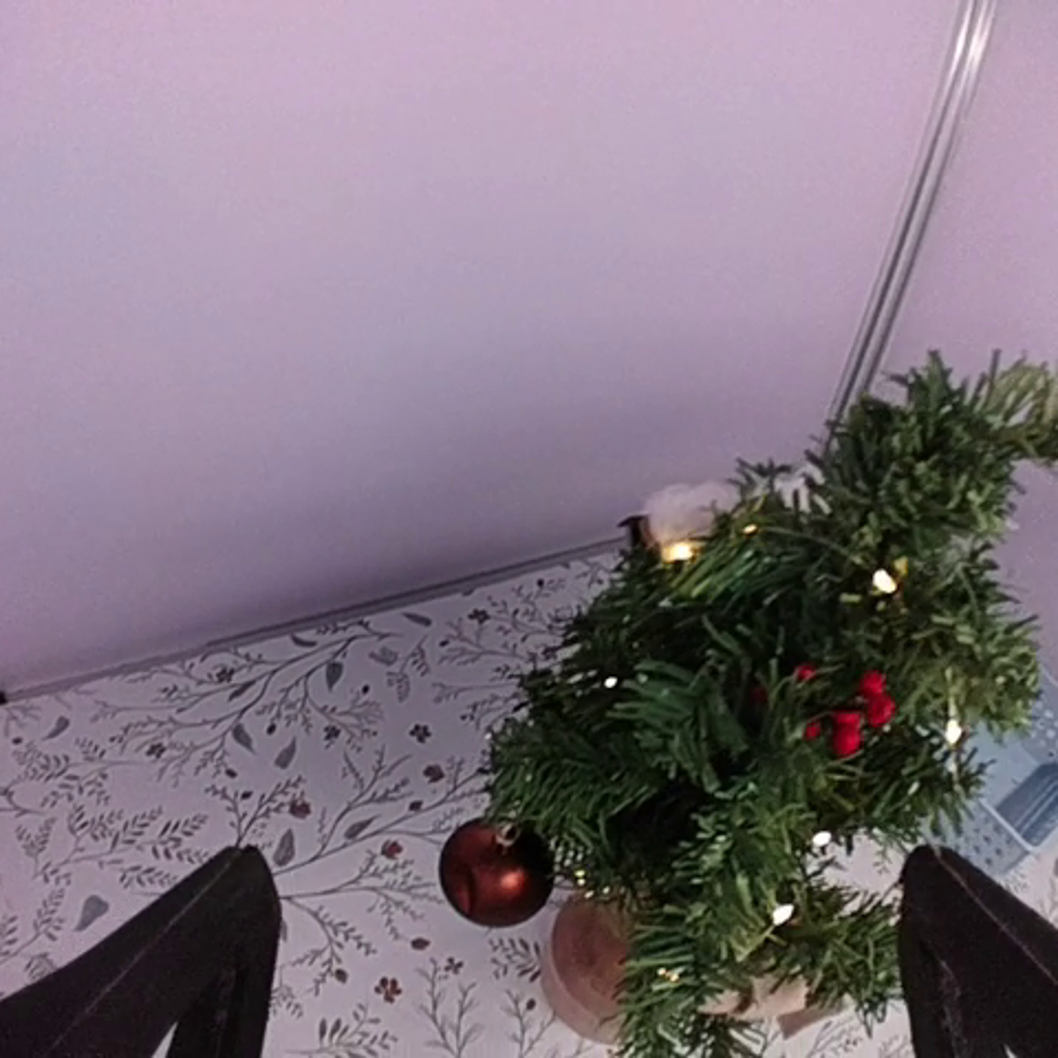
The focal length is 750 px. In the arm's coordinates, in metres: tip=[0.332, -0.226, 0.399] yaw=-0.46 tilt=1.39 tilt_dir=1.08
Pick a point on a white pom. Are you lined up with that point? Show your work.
White pom: at (682, 512)
Spot straight below the gripper: below the picture
Gap right in the picture ≈ 0.039 m
Gap up in the picture ≈ 0.151 m
Picture right, in the arm's axes = (cos(yaw), sin(yaw)) = (cos(-0.46), sin(-0.46)) = (0.896, -0.444)
Picture up, in the arm's axes = (-sin(yaw), cos(yaw)) = (0.444, 0.896)
Move = gap right × picture right + gap up × picture up = 0.039 × (0.896, -0.444) + 0.151 × (0.444, 0.896) = (0.102, 0.118) m
New position = tip + move = (0.332, -0.226) + (0.102, 0.118) = (0.434, -0.108) m
Length of the move = √(0.102² + 0.118²) = 0.156 m
Lined up (within 0.02 m)? 0.156 ≥ 0.02, so no
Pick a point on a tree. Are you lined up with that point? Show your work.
Tree: at (682, 754)
Spot straight below the gripper: below the picture
Gap right in the picture ≈ 0.048 m
Gap up in the picture ≈ 0.093 m
Picture right, in the arm's axes = (cos(yaw), sin(yaw)) = (cos(-0.46), sin(-0.46)) = (0.896, -0.444)
Picture up, in the arm's axes = (-sin(yaw), cos(yaw)) = (0.444, 0.896)
Move = gap right × picture right + gap up × picture up = 0.048 × (0.896, -0.444) + 0.093 × (0.444, 0.896) = (0.084, 0.062) m
New position = tip + move = (0.332, -0.226) + (0.084, 0.062) = (0.416, -0.164) m
Length of the move = √(0.084² + 0.062²) = 0.104 m
Lined up (within 0.02 m)? 0.104 ≥ 0.02, so no
